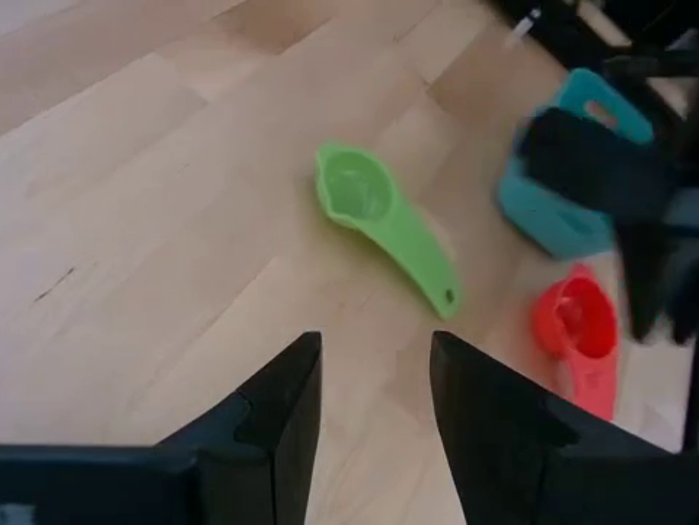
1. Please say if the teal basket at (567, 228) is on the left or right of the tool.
right
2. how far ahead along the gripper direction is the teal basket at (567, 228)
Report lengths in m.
0.235
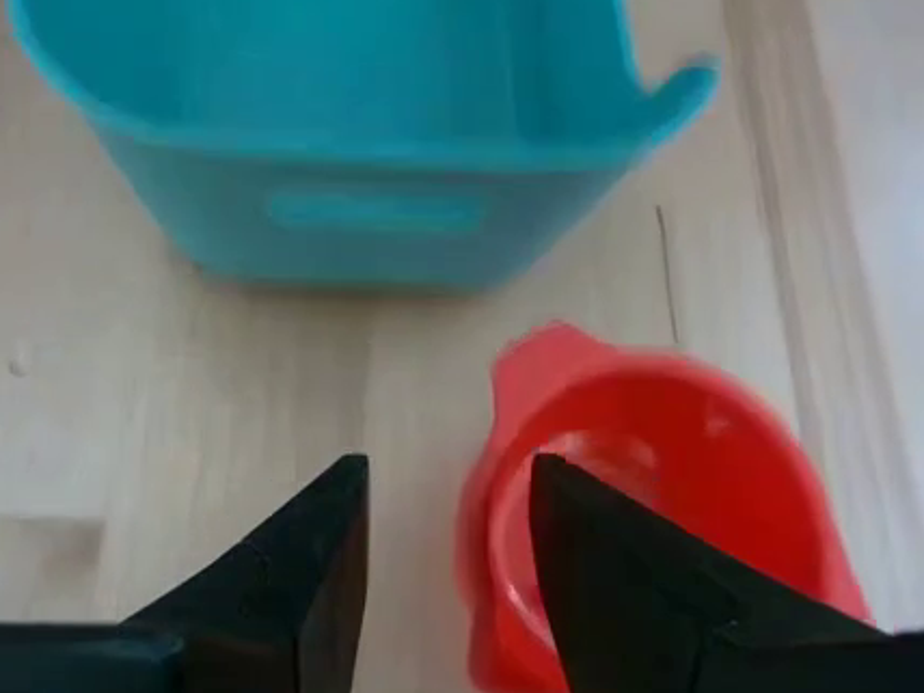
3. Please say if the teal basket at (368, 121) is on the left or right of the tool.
left
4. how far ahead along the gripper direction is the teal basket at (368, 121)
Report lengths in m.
0.083
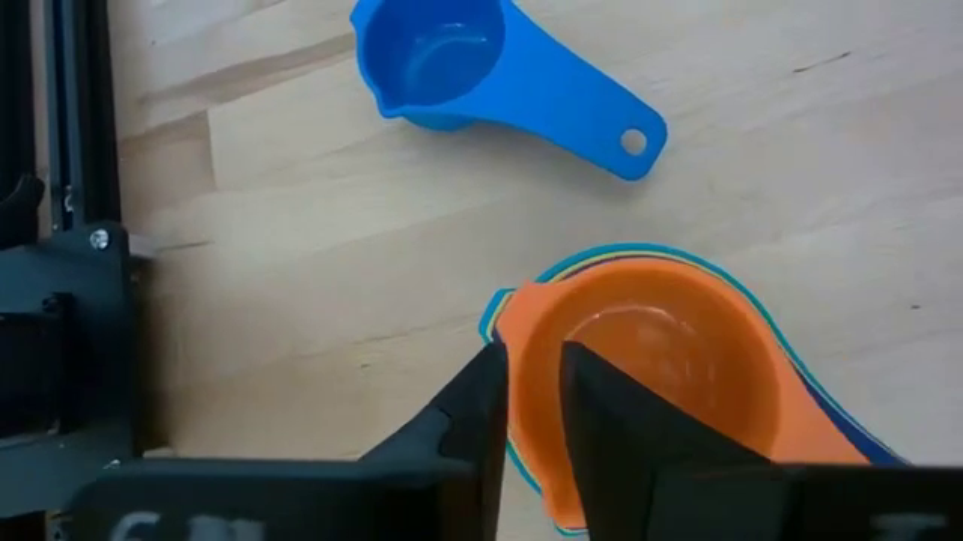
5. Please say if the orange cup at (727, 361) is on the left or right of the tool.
right
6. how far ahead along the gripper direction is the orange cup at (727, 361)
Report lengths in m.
0.019
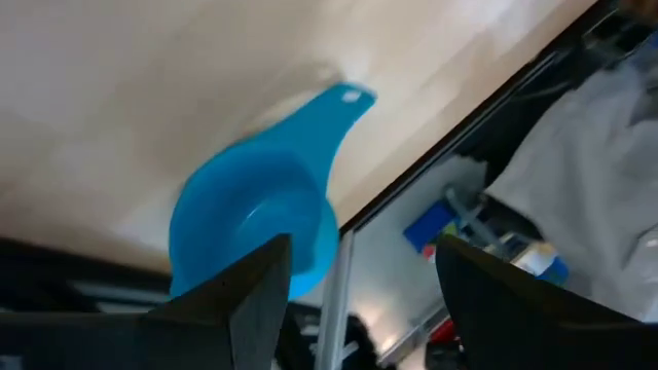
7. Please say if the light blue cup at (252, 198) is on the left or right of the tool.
left
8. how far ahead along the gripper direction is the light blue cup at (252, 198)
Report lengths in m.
0.086
